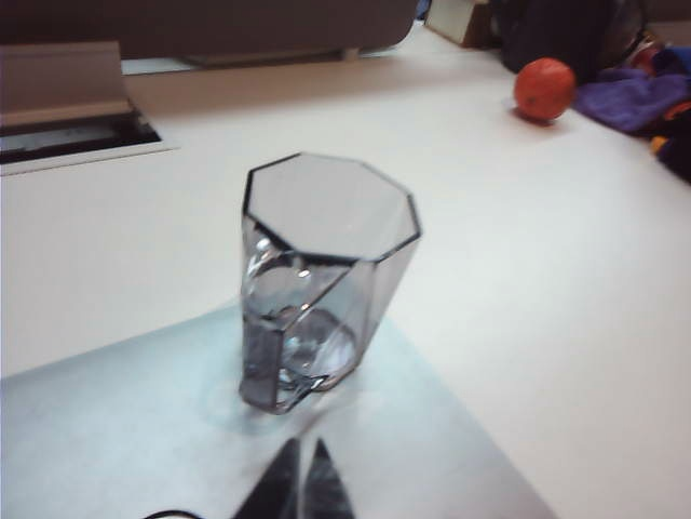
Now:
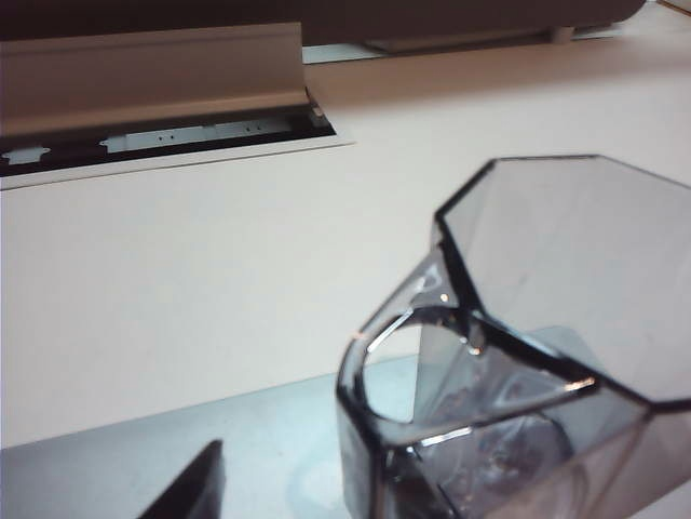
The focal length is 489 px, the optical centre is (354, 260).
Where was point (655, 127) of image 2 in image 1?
[415, 131]
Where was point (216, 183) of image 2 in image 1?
[53, 187]
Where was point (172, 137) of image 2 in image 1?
[0, 147]
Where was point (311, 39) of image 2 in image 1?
[129, 54]
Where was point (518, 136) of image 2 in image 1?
[316, 140]
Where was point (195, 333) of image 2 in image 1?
[57, 310]
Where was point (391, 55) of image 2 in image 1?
[207, 68]
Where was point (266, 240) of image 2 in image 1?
[108, 233]
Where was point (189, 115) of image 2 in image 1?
[14, 125]
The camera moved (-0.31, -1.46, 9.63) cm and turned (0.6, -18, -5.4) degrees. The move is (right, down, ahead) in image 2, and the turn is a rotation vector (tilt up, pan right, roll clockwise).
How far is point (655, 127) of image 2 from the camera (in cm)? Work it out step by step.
Match in image 1: (415, 131)
Lens distortion: small
With the camera's turn undone = (415, 131) rotated by (-0.6, 18, 5.4) degrees = (596, 139)
Disparity in x = 596 - 655 = -59 px
Pixels from centre = 596 - 354 = 242 px
Depth = (focal length * move right - pixels from centre * move ahead) / disparity = (489 * (-0.31) - 242 * 9.63) / (-59) = (-151.59 - 2330.46) / (-59) = -2482.05 / (-59) = 42.1 cm
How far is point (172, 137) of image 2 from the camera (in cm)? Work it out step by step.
Match in image 1: (0, 147)
Lens distortion: small
With the camera's turn undone = (0, 147) rotated by (-0.6, 18, 5.4) degrees = (206, 147)
Disparity in x = 206 - 172 = 34 px
Pixels from centre = 206 - 354 = -148 px
Depth = (focal length * move right - pixels from centre * move ahead) / disparity = (489 * (-0.31) - (-148) * 9.63) / 34 = (-151.59 - (-1425.24)) / 34 = 1273.65 / 34 = 37.5 cm
